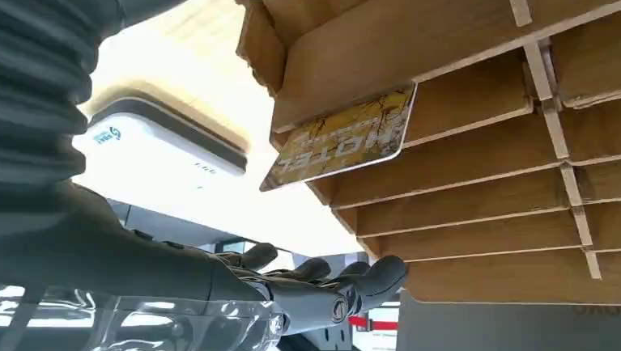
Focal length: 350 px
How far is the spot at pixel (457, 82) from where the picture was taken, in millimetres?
approx. 131 mm

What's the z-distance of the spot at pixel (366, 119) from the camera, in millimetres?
approx. 115 mm

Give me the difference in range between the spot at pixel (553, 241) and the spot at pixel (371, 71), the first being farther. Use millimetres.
approx. 22 mm

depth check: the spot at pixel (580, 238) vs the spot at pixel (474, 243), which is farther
the spot at pixel (474, 243)

